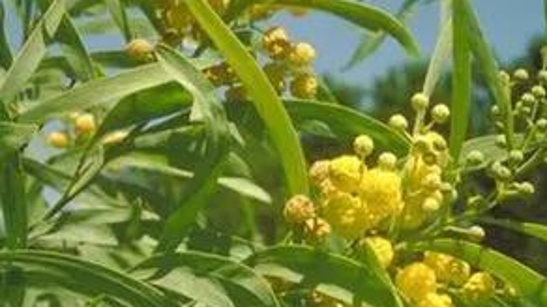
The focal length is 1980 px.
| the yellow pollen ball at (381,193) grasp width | 1.1 centimeters. |
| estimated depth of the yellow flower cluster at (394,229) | 44.2 centimeters. |
